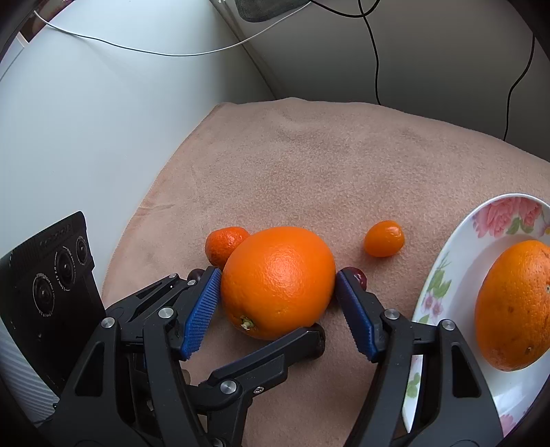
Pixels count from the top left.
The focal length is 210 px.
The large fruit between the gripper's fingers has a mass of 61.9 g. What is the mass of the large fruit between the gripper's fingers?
Its mass is 61.9 g.
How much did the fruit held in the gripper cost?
I can't tell its price from the photo.
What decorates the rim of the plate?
The rim has pink flowers with green leaves.
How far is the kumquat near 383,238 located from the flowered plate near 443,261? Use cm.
4.2cm
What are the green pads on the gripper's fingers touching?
The pads are blue, and they touch an orange fruit.
